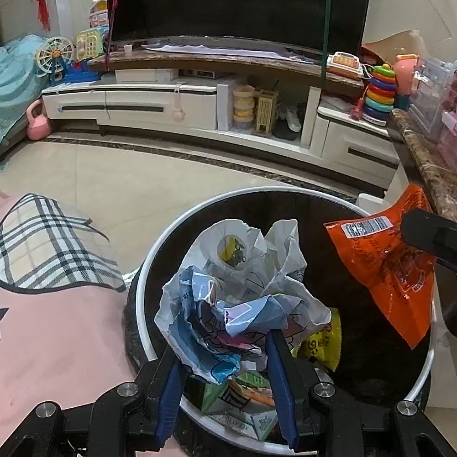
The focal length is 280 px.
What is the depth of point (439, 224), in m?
0.094
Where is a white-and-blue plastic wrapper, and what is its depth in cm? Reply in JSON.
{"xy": [237, 286], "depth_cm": 10.4}
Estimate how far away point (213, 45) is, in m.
0.942
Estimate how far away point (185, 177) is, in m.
1.074
